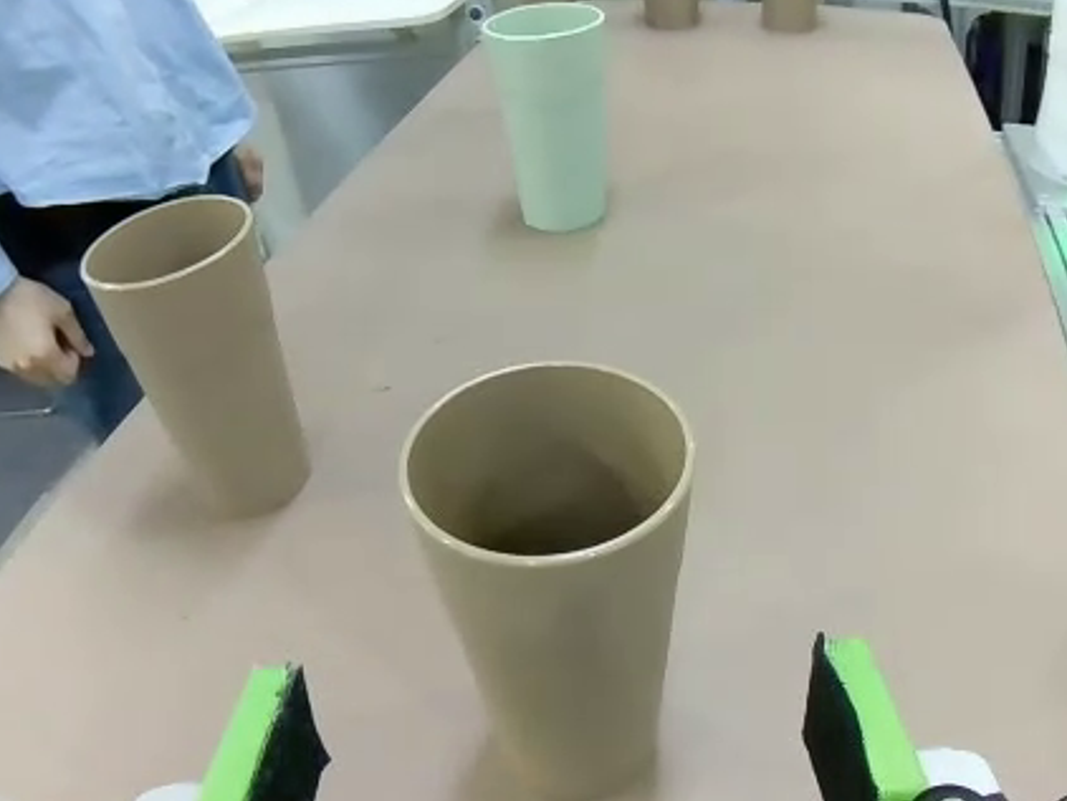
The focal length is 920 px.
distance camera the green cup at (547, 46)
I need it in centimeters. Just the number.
58.7
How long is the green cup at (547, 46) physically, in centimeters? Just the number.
17.4
